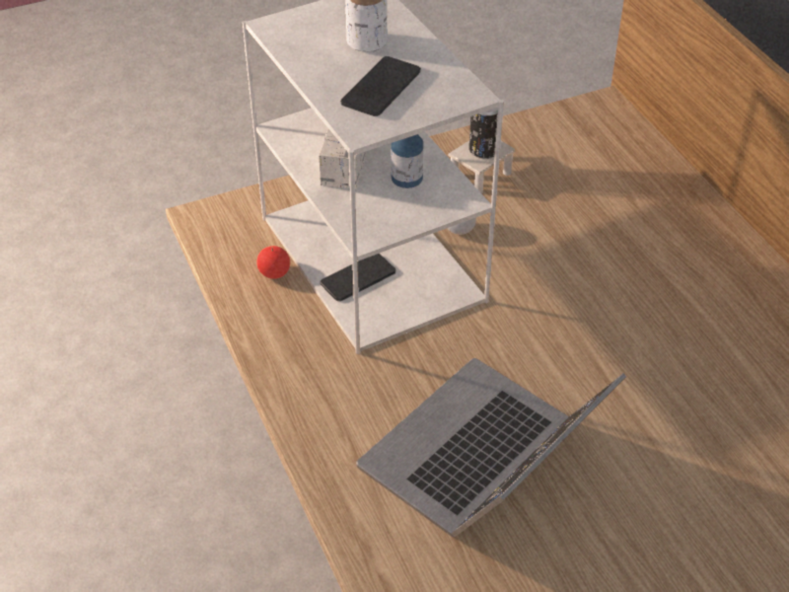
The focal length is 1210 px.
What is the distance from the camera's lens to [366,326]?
2.307 metres

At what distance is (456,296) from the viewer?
2.363 meters

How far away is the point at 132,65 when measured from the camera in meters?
4.492

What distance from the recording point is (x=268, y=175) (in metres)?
4.040

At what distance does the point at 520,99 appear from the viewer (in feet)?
14.241

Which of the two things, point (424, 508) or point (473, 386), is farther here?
point (473, 386)

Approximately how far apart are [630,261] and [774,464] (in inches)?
21.17

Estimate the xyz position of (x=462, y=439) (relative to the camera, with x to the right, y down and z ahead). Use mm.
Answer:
(118, 250, 2112)

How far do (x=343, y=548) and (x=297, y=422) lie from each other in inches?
10.86

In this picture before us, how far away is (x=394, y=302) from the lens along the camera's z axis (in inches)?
92.59

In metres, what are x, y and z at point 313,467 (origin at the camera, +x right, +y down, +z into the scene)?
(-0.140, 0.295, 2.085)

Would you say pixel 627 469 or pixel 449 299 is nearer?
pixel 627 469

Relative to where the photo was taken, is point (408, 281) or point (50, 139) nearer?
point (408, 281)

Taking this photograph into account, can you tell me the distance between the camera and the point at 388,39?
7.087 ft

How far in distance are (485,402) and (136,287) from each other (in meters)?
1.778

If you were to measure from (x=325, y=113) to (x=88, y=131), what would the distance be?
2.415m

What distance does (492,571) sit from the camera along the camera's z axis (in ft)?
6.359
